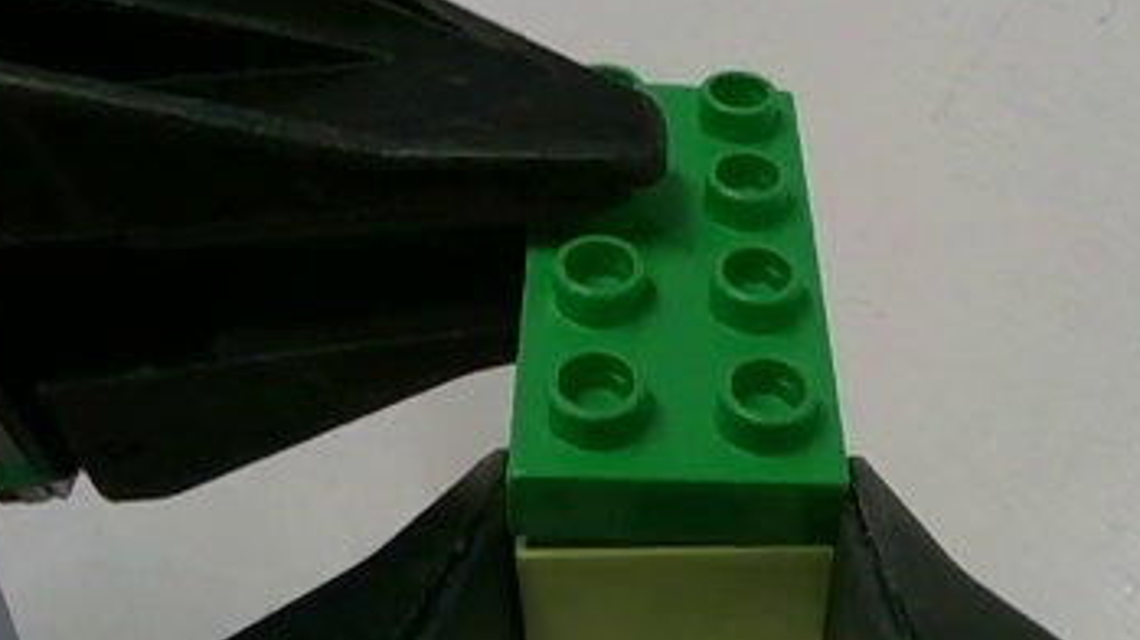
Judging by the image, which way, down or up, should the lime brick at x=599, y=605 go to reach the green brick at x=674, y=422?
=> up
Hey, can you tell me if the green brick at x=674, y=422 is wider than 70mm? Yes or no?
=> no
